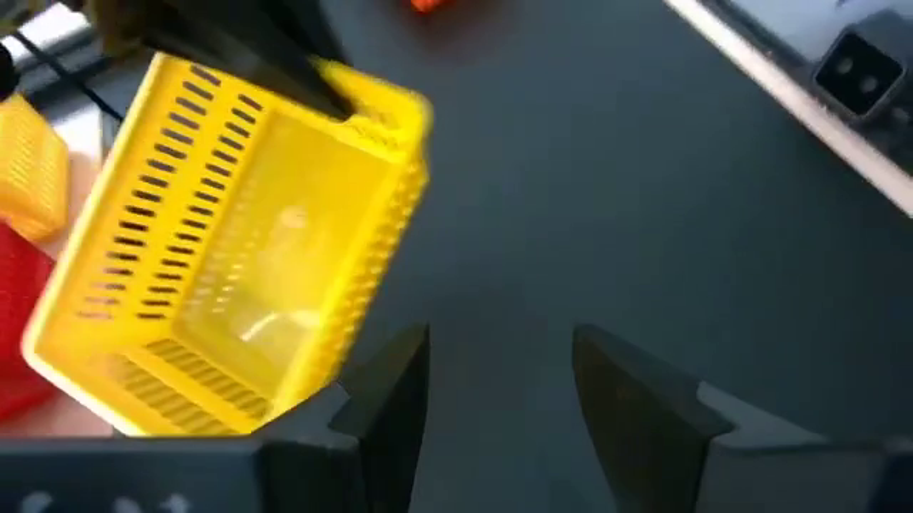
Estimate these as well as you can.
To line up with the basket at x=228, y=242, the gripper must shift left.
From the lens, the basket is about 0.224m away.
